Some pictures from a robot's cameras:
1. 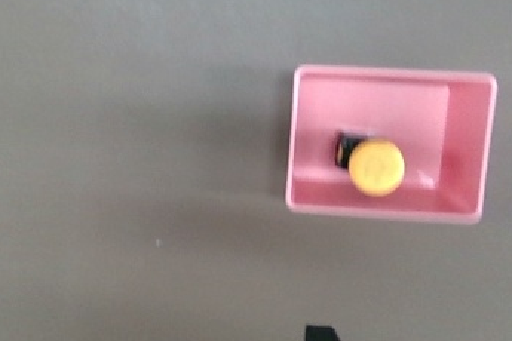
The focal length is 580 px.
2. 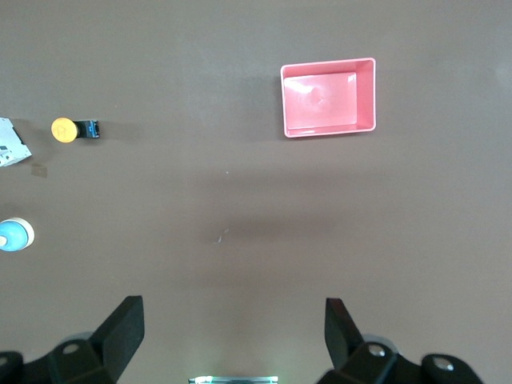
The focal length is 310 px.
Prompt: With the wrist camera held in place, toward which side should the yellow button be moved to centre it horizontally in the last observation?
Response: right

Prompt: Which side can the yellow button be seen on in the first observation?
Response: right

